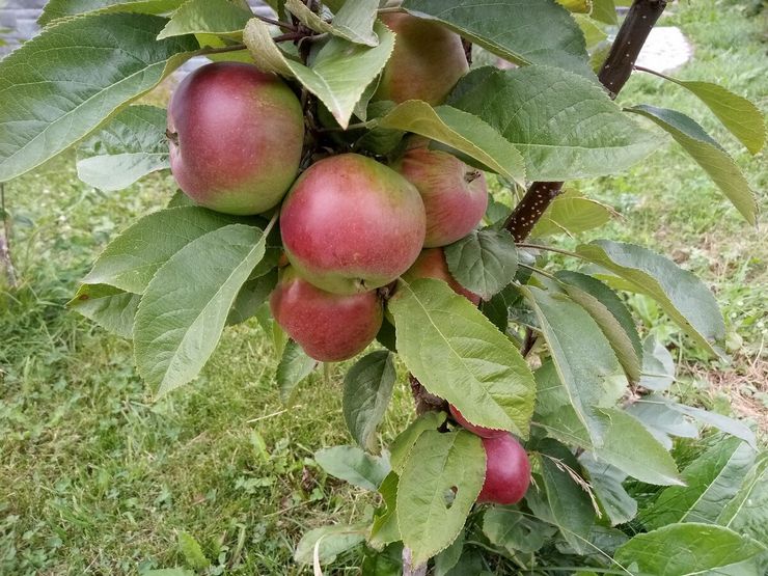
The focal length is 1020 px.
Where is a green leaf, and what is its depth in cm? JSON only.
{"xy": [554, 120], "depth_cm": 51.5}
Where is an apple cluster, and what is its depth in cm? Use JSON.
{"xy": [333, 191], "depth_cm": 50.1}
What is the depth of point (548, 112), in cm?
51.6
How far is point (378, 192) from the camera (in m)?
0.506
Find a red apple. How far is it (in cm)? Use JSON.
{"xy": [235, 137], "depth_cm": 49.4}
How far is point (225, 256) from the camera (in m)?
0.514
